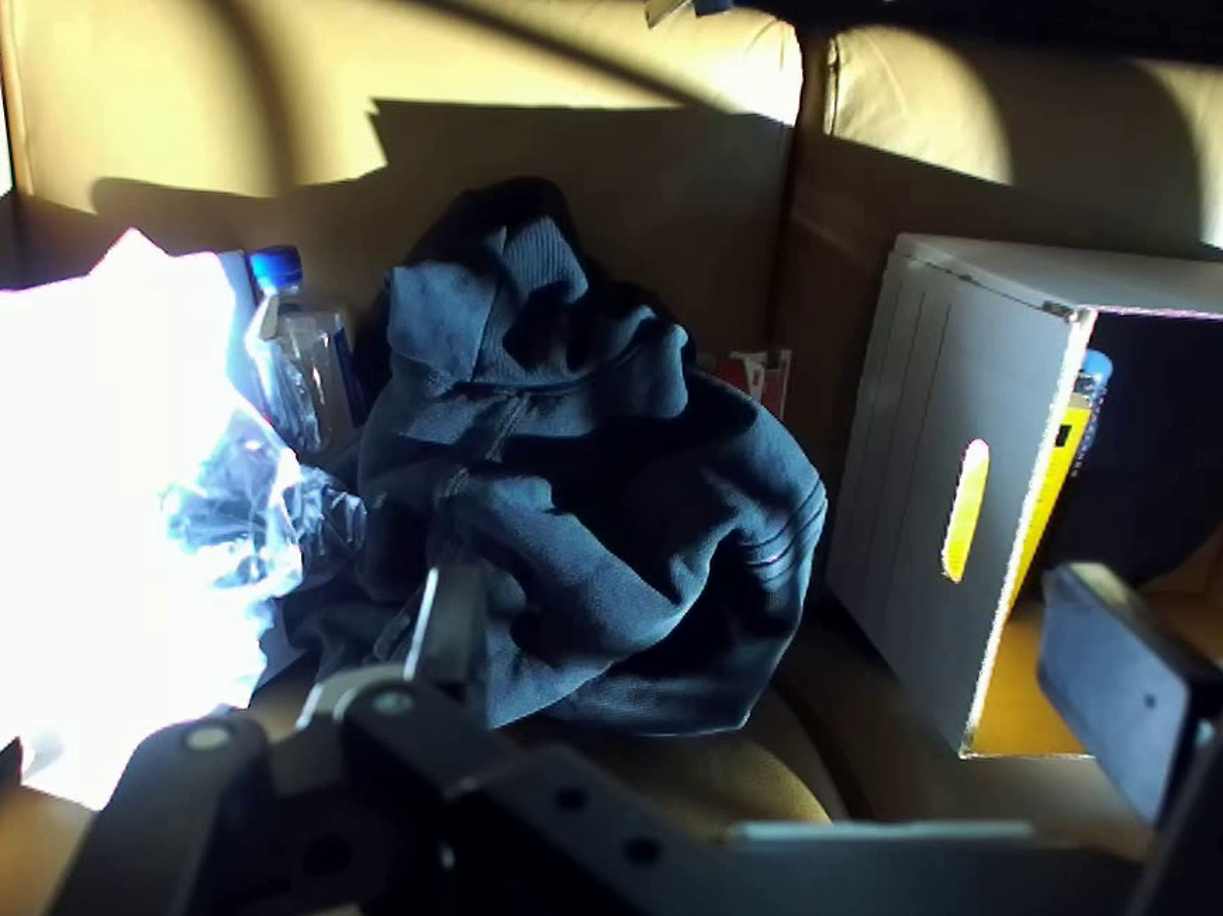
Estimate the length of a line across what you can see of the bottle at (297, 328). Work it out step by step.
Actual size ≈ 14.6 cm
Opposite edges: (289, 246), (311, 460)
Size in pixels = √((311 - 289)² + (460 - 246)²) = 215 px
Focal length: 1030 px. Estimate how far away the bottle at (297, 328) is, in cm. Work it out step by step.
Distance = focal length · actual size / size in pixels = 1030 · 14.6 / 215 = 69.9 cm
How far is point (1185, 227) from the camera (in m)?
0.890
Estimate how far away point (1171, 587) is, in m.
1.014
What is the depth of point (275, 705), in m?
0.719
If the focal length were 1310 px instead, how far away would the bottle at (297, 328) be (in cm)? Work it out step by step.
Distance = focal length · actual size / size in pixels = 1310 · 14.6 / 215 = 89.0 cm
